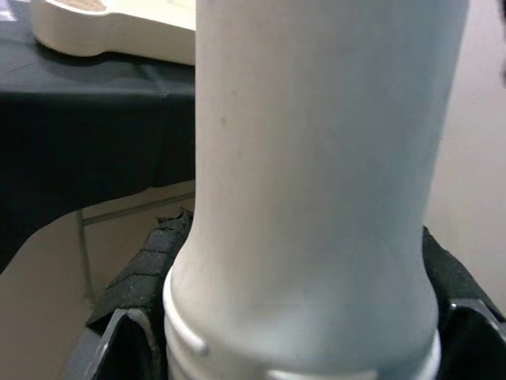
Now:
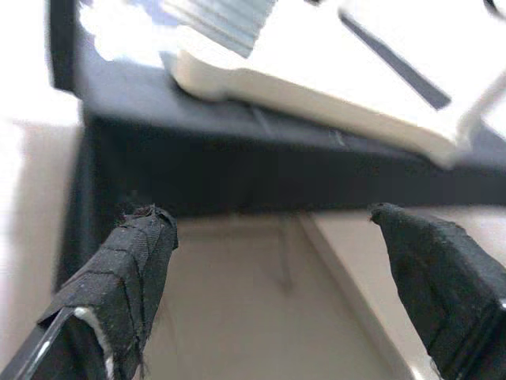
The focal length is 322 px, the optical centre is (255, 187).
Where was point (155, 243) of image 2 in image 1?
on the gripper
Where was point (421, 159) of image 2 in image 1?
hidden
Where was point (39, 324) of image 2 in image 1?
on the gripper
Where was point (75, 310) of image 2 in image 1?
on the gripper
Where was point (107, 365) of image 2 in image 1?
on the gripper
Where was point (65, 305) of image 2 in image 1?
on the gripper
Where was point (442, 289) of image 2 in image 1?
on the gripper
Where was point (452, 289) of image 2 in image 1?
on the gripper
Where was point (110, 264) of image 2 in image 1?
on the gripper
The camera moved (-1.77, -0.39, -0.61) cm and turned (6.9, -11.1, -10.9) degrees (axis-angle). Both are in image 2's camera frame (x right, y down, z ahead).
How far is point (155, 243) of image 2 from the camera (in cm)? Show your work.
Match in image 1: it moves with the camera, so can't triangulate
Estimated depth ≈ 8.2 cm
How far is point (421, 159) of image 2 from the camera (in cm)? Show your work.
Match in image 1: hidden, so can't triangulate
Estimated depth ≈ 43.2 cm
